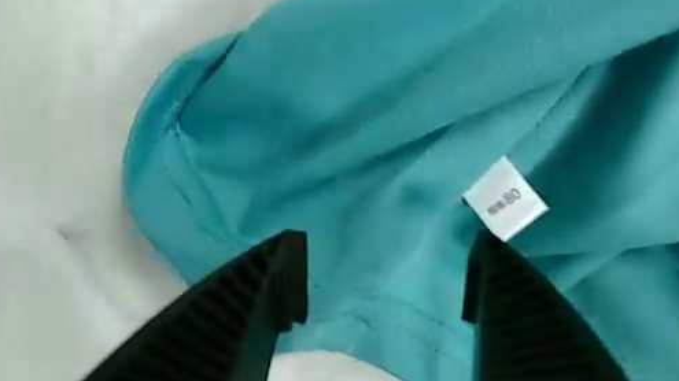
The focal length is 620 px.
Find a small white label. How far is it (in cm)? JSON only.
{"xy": [506, 199], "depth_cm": 16.6}
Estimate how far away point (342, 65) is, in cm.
15.0
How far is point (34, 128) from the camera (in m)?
0.183
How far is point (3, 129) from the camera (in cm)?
18.4
